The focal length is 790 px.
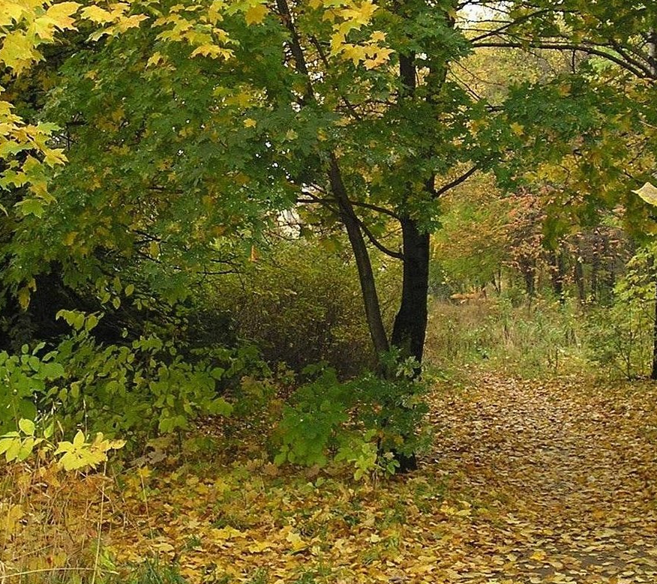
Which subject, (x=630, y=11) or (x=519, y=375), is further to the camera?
(x=519, y=375)

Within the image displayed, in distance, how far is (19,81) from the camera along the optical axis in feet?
23.6

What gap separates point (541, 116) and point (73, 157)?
3.68 meters

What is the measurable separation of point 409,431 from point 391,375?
1.69ft

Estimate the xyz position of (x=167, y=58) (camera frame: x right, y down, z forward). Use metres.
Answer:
(-1.08, -1.57, 5.28)

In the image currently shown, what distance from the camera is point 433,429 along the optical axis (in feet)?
24.1

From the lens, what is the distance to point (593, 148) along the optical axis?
6.29 metres

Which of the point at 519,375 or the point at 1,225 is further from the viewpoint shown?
the point at 519,375

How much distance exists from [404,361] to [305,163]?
7.01 ft

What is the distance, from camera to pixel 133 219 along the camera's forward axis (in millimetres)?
6910

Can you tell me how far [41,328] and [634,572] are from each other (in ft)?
21.6

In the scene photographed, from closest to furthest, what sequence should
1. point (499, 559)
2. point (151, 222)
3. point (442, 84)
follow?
point (499, 559) → point (442, 84) → point (151, 222)

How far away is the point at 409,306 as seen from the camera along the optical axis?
7.72 m

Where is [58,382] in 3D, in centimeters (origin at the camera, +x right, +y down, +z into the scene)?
(-274, 92, 805)

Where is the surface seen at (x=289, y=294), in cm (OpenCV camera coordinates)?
(-54, 4, 1110)

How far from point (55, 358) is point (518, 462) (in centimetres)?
490

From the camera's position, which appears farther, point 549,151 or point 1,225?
point 1,225

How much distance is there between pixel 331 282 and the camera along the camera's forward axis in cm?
1134

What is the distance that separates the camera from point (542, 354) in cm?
1560

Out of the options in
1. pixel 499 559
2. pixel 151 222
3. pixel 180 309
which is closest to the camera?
pixel 499 559

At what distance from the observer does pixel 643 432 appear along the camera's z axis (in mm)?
9357

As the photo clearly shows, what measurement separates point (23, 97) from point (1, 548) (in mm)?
4784

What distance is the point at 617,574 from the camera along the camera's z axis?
16.7 ft
